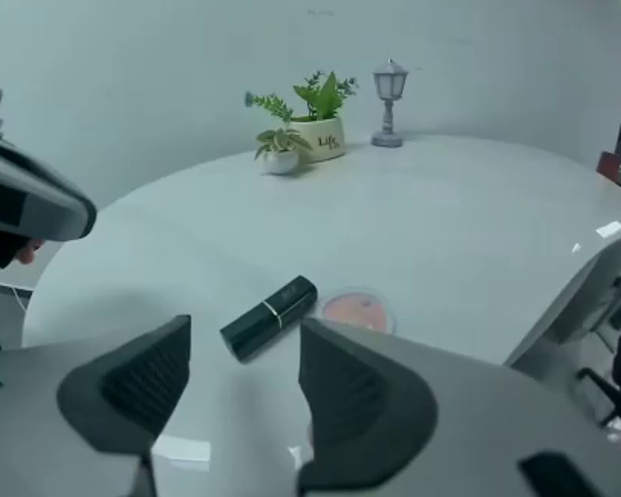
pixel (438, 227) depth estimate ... 27cm
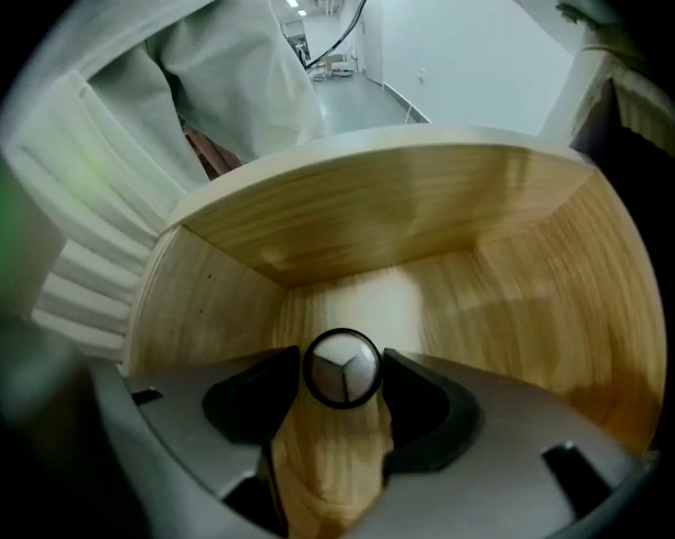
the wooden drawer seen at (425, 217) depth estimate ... 8cm
